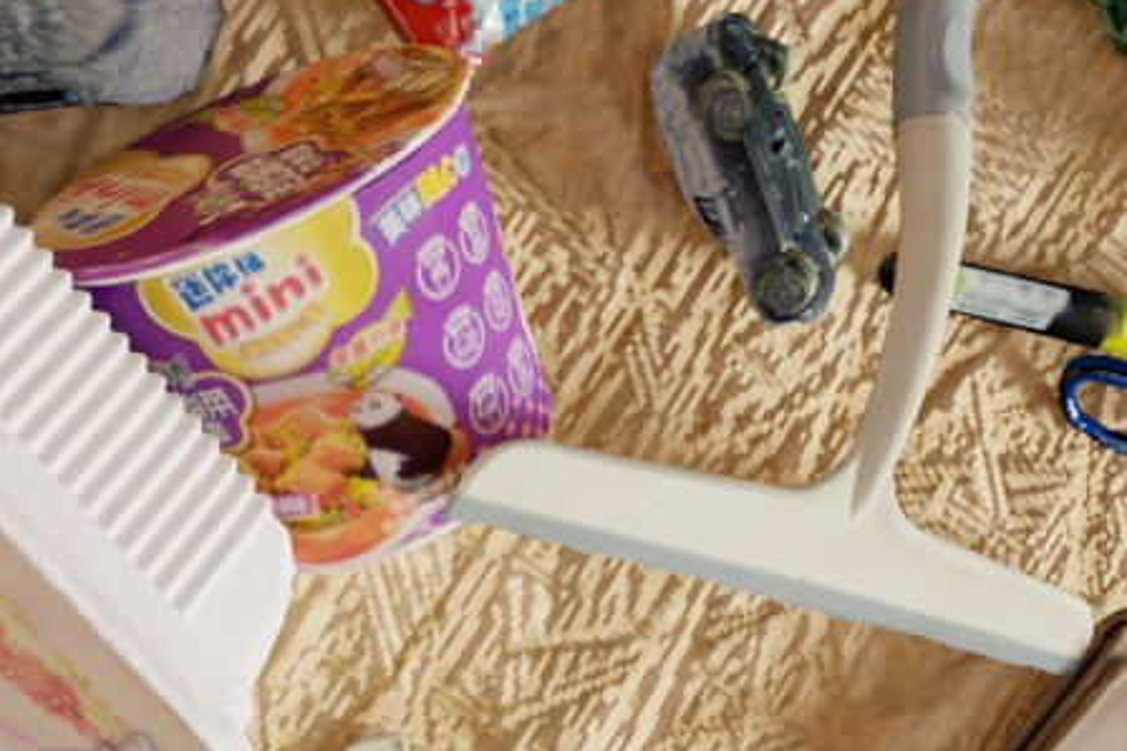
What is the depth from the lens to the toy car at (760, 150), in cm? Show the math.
Edge pixels: (702, 23), (802, 322)
Actual size parallel to the image plane ~ 8.8 cm
Size in the image = sqrt((802 - 702)**2 + (322 - 23)**2) = 315 px
Focal length ~ 2310 px
Depth = focal length * actual size / size in the image = 2310 * 8.8 / 315 = 64.5 cm
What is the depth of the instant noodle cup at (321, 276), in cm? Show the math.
Edge pixels: (127, 145), (441, 530)
Actual size parallel to the image plane ~ 12.2 cm
Size in the image = sqrt((441 - 127)**2 + (530 - 145)**2) = 497 px
Depth = focal length * actual size / size in the image = 2310 * 12.2 / 497 = 56.7 cm
